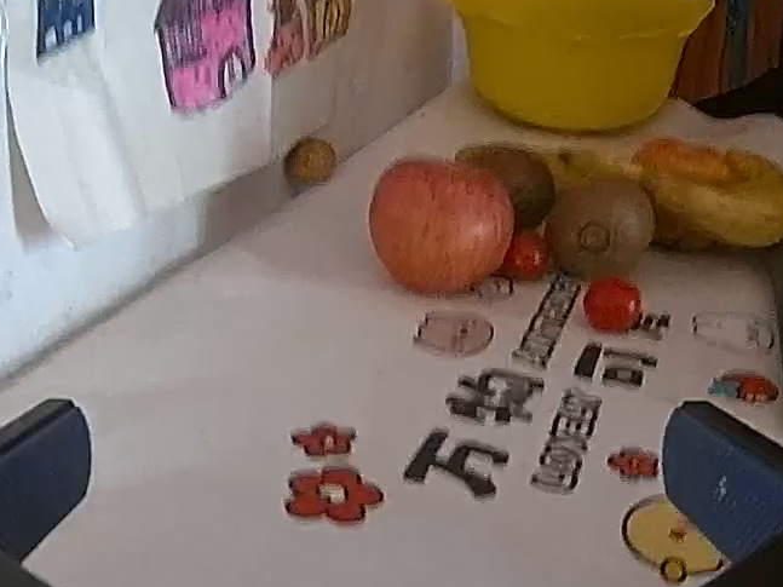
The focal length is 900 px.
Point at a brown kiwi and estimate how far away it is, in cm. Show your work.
Location: (599, 228)
Edges: (547, 237), (653, 219)
Size in the image = √((653 - 547)² + (237 - 219)²) = 108 px
Real size ≈ 5.4 cm
Depth = focal length × real size / size in the image = 900 × 5.4 / 108 = 45.0 cm
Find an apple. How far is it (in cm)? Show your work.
Location: (438, 217)
Edges: (369, 226), (513, 226)
Size in the image = 513 - 369 = 144 px
Real size ≈ 6.7 cm
Depth = focal length × real size / size in the image = 900 × 6.7 / 144 = 41.9 cm
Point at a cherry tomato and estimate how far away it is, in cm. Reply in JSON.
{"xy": [612, 304], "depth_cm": 39.0}
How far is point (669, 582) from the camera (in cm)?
24.1
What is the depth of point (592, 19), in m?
0.792
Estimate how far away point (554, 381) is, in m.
0.354
